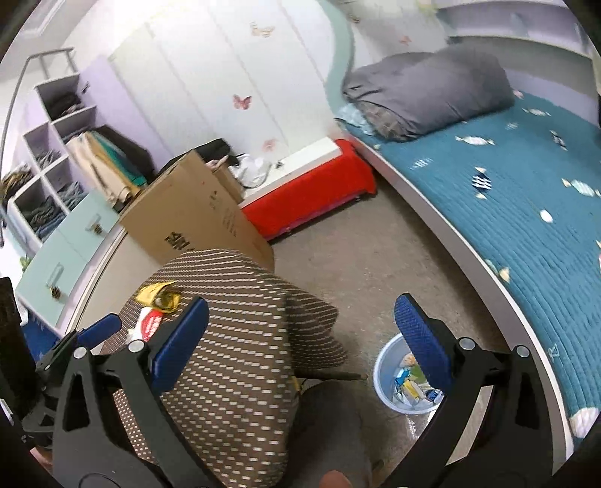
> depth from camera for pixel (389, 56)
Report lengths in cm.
116.1 centimetres
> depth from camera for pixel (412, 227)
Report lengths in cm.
111.9 centimetres
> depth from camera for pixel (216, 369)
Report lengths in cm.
21.6 centimetres
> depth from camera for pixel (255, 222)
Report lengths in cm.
140.8 centimetres
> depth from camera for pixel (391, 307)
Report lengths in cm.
88.6 centimetres
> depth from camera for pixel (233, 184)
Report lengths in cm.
133.2 centimetres
